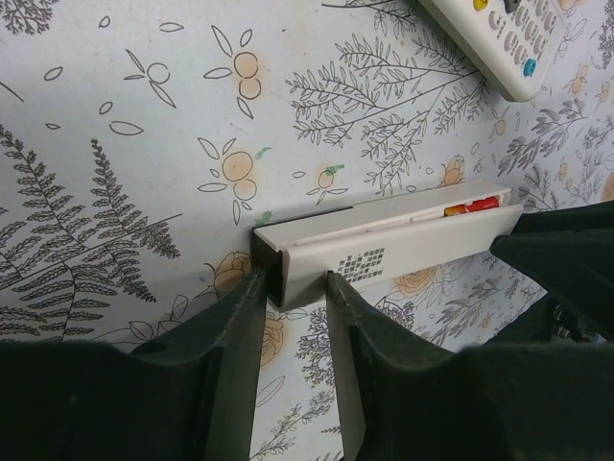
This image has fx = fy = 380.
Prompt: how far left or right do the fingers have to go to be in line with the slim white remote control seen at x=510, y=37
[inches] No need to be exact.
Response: 4 inches to the right

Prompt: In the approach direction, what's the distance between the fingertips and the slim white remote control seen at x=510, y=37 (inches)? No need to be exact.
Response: 4 inches

